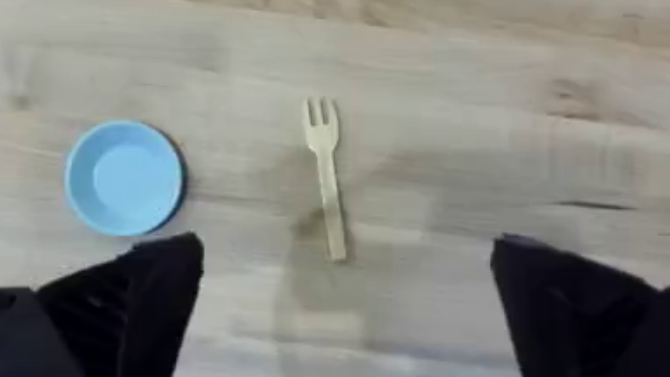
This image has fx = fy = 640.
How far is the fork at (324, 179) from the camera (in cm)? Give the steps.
Actual span ≈ 10.5 cm
Opposite edges: (320, 99), (328, 251)
Span in the image = sqrt((328 - 320)^2 + (251 - 99)^2) = 152 px
Distance = focal length * actual span / span in the image = 640 * 10.5 / 152 = 44.2 cm
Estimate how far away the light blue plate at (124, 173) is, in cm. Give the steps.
Actual span ≈ 8.0 cm
Opposite edges: (65, 178), (184, 178)
Span in the image = 184 - 65 = 119 px
Distance = focal length * actual span / span in the image = 640 * 8.0 / 119 = 43.0 cm
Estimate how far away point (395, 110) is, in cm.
44.3
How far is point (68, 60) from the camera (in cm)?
44.0
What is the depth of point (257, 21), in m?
0.441
